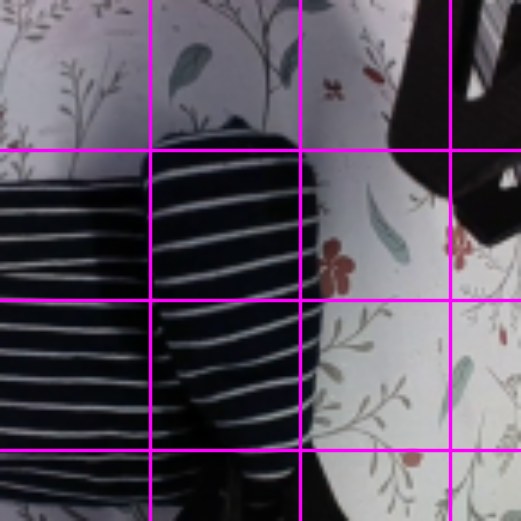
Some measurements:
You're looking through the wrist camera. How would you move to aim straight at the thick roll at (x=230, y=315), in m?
0.006 m left and 0.044 m up.
